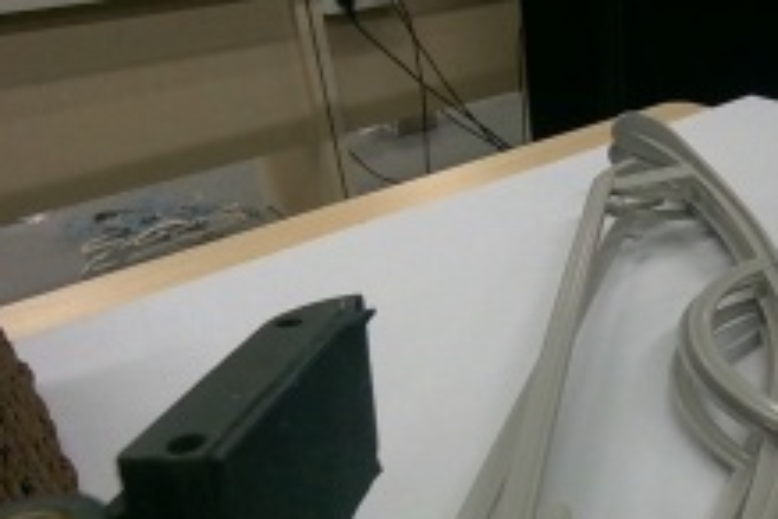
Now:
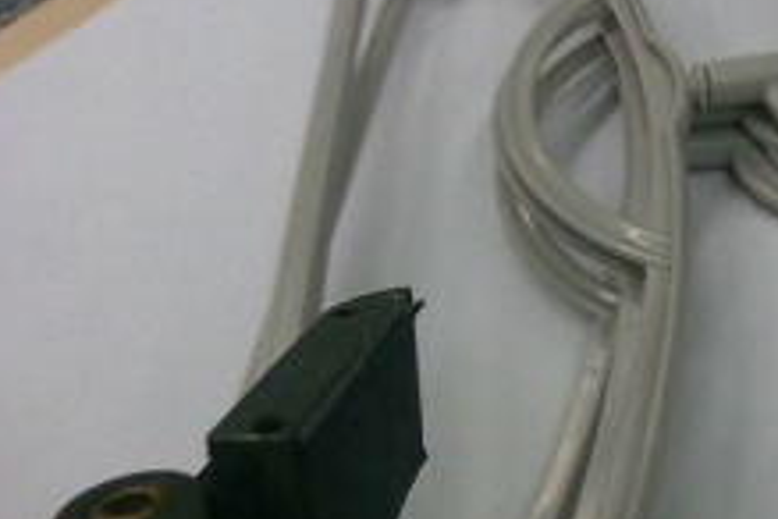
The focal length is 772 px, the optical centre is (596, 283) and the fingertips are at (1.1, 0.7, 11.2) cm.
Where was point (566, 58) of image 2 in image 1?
[731, 306]
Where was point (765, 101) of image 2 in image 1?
out of view
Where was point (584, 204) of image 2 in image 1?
[741, 384]
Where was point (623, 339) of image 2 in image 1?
[760, 476]
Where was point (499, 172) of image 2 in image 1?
[676, 360]
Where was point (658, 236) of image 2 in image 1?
out of view
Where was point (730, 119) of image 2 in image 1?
out of view
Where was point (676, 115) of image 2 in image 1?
out of view
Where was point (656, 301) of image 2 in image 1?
out of view
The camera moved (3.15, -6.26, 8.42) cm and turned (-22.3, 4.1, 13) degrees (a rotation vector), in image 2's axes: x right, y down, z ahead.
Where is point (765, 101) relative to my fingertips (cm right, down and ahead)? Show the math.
Same point in image 1: out of view, so can't triangulate
Depth ≈ 21.9 cm
Right of the camera = (x - centre x) * depth / focal length = (765 - 596) * 21.9 / 772 = 4.8 cm
Down from the camera = (y - centre y) * depth / focal length = (101 - 283) * 21.9 / 772 = -5.2 cm
From the fingertips = (right, down, depth) - fingertips = (4.8, -5.2, 21.9) - (1.1, 0.7, 11.2) = (3.7, -5.9, 10.7) cm
Between the fingers? no
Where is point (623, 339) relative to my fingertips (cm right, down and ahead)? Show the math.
Same point in image 1: (760, 476)
Lens distortion: small
With the camera's turn undone = (760, 476) rotated by (22.3, -4.1, -13) degrees = (706, 138)
Disparity in y = 138 - 339 = -201 px
Pixels from centre = 138 - 283 = -145 px
Depth = (focal length * move down - pixels from centre * move ahead) / disparity = (772 * (-6.26) - (-145) * 8.42) / (-201) = (-4832.72 - (-1220.9)) / (-201) = -3611.82 / (-201) = 18.0 cm
Right of the camera = (x - centre x) * depth / focal length = (623 - 596) * 18.0 / 772 = 0.6 cm
Down from the camera = (y - centre y) * depth / focal length = (339 - 283) * 18.0 / 772 = 1.3 cm
From the fingertips = (right, down, depth) - fingertips = (0.6, 1.3, 18.0) - (1.1, 0.7, 11.2) = (-0.5, 0.6, 6.8) cm
Between the fingers? no
